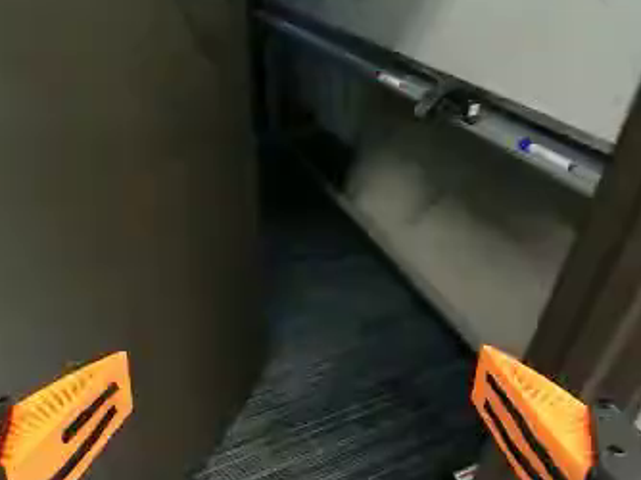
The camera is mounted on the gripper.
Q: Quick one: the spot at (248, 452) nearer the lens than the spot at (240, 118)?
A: no
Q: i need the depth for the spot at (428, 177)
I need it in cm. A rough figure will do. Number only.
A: 146
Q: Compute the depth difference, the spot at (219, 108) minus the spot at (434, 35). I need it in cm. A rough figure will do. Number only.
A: -33
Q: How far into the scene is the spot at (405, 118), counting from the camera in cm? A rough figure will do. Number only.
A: 153
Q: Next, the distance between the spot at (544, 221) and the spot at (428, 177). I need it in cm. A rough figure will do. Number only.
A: 44
